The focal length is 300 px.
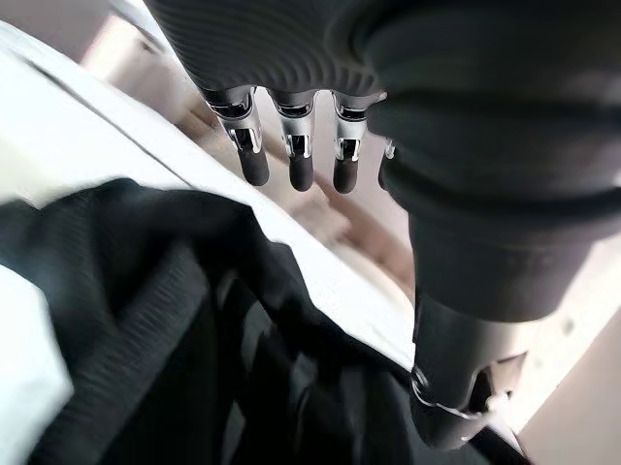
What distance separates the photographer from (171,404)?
0.359 feet

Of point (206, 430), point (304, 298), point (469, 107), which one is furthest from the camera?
point (304, 298)

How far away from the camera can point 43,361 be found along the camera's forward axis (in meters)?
0.101

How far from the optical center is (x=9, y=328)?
10.3 centimetres

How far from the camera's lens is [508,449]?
162 millimetres

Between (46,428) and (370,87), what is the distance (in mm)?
134

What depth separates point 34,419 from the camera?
0.089 m

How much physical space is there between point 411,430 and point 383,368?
3.4 cm

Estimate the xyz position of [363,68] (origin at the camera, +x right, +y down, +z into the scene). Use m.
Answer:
(0.009, -0.037, 0.062)

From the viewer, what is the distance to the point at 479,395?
0.071 m

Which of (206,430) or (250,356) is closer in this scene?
(206,430)

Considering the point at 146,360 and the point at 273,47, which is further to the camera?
the point at 146,360

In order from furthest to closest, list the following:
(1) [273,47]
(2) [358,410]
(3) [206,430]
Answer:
(2) [358,410] > (3) [206,430] > (1) [273,47]

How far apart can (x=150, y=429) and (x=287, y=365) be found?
0.063 metres

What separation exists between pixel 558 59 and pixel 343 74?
0.146 feet

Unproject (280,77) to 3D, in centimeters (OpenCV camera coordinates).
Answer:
(-1.0, -4.4, 7.7)

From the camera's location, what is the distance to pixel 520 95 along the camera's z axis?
0.040m

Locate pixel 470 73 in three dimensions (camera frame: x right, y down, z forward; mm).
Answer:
(21, -24, 42)

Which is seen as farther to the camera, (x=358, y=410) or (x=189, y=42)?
(x=358, y=410)

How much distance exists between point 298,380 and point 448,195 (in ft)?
0.394

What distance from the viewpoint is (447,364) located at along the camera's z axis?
0.227 feet

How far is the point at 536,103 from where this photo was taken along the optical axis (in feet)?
0.132

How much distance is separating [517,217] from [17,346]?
0.147 m
